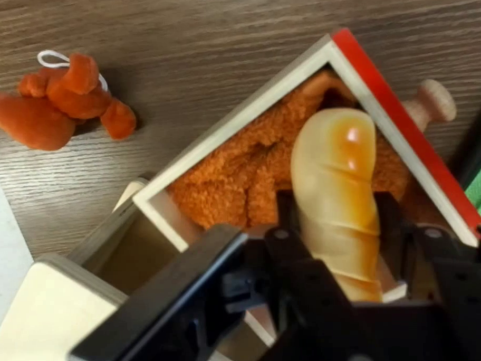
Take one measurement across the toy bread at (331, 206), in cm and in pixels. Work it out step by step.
True size: about 2.9 cm
Edges: (298, 208), (375, 204)
Size in pixels = sqrt((375 - 298)^2 + (208 - 204)^2) = 77 px
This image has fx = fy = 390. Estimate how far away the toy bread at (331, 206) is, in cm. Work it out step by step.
Depth = focal length * true size / size in pixels = 390 * 2.9 / 77 = 14.7 cm
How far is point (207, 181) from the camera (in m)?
0.210
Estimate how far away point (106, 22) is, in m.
0.242
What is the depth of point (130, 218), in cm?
24.4
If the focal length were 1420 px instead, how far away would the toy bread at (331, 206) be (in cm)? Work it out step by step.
Depth = focal length * true size / size in pixels = 1420 * 2.9 / 77 = 53.5 cm
